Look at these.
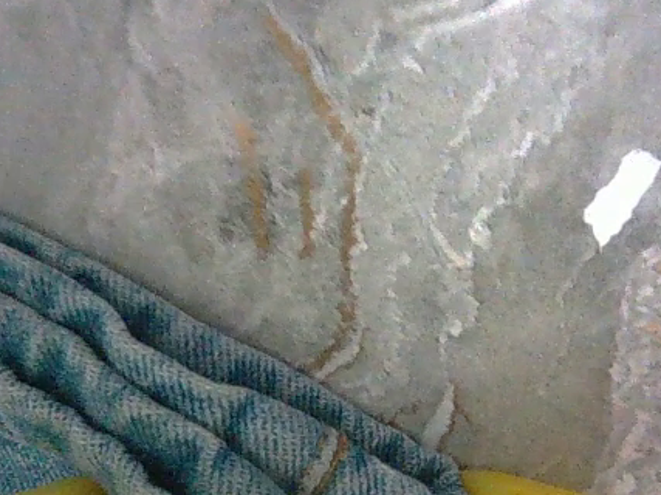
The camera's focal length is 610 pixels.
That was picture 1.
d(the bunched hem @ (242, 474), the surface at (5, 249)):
1.6 inches
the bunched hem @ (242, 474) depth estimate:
2.9 inches
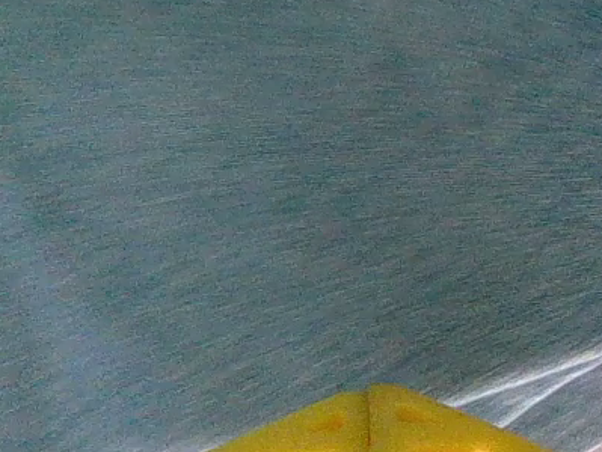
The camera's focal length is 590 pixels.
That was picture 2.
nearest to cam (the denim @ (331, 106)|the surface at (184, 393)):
The denim @ (331, 106)
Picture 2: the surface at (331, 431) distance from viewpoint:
3.1 inches
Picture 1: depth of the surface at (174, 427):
2.9 inches
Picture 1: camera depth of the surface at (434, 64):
2.8 inches
